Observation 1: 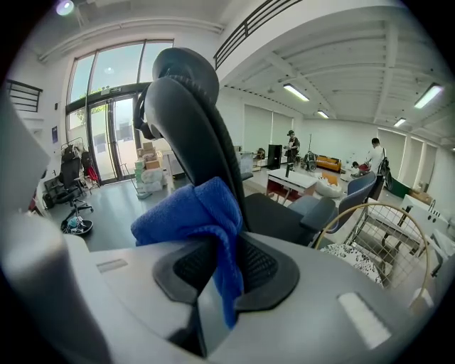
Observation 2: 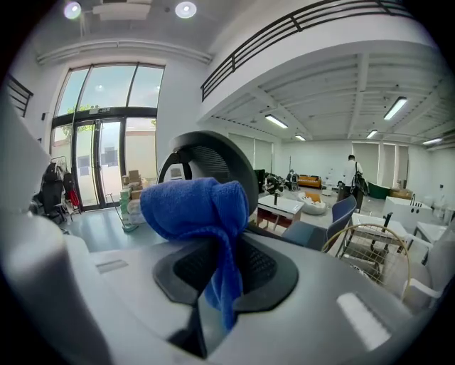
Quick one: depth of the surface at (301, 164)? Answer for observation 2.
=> 503.1 centimetres.
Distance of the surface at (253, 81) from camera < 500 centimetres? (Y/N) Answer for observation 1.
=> Y.
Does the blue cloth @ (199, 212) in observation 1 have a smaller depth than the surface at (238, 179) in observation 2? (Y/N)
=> Y.
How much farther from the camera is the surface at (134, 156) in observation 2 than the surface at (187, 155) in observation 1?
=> 231.1 centimetres.
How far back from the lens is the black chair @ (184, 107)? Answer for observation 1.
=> 6.8 centimetres.
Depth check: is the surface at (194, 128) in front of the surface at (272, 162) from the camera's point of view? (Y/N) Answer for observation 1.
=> Y.
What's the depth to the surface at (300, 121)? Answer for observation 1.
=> 455.5 centimetres.
